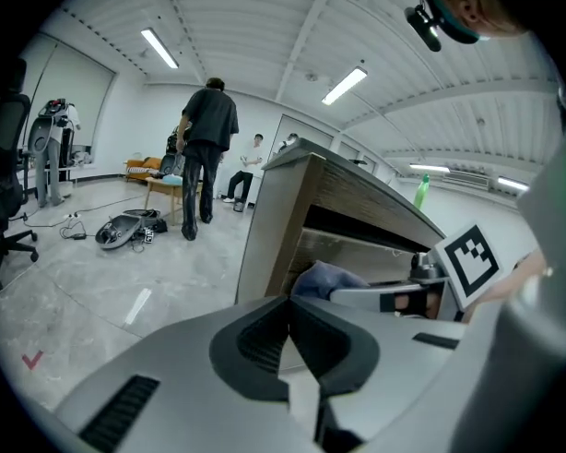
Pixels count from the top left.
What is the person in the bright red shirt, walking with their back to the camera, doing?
That person's shirt is black, not red; they are walking away.
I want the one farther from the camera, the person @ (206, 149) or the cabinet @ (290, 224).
the person
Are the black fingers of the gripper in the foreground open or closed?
The gripper's fingers are closed, with their tips together.
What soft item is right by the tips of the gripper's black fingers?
A bluish-grey cloth
